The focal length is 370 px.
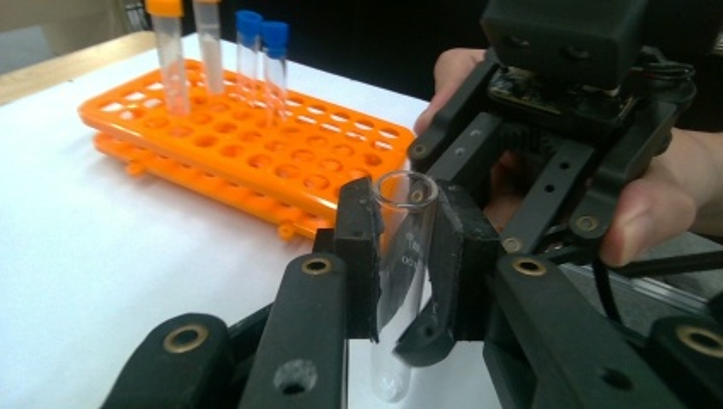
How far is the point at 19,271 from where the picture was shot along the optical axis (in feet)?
0.75

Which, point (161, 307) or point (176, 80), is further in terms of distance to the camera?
point (176, 80)

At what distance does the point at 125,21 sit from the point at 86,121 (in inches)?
62.29

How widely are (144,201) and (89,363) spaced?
0.13m

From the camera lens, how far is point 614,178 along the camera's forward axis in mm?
108

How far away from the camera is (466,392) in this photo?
0.21 meters

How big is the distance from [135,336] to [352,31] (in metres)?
1.01

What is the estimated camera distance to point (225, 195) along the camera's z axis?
0.889 ft

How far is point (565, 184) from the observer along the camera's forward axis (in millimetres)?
115

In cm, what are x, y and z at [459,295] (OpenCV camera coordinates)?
(2.2, 2.0, 8.3)

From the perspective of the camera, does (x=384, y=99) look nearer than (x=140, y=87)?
No

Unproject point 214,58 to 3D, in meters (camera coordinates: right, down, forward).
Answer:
(-0.121, -0.120, 0.303)

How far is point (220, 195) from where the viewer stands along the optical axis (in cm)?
27.1

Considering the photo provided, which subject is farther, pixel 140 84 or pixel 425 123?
pixel 140 84

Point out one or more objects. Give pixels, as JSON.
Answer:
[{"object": "clear test tube", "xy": [401, 256]}]

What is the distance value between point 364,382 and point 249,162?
0.531 ft

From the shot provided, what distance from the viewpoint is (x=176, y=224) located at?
27.1 centimetres

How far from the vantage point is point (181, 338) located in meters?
0.06
